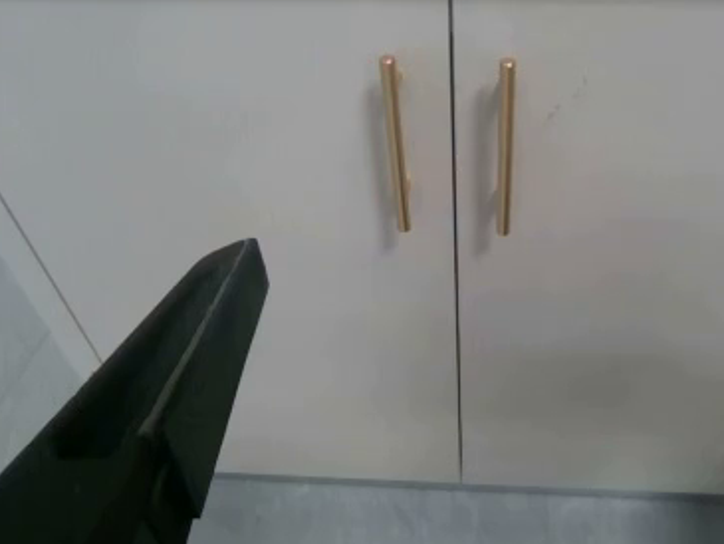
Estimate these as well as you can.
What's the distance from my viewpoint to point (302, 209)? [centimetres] 51.5
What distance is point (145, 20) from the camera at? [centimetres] 42.9
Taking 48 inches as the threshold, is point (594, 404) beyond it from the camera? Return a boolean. False
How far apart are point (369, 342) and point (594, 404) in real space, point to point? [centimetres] 24.4
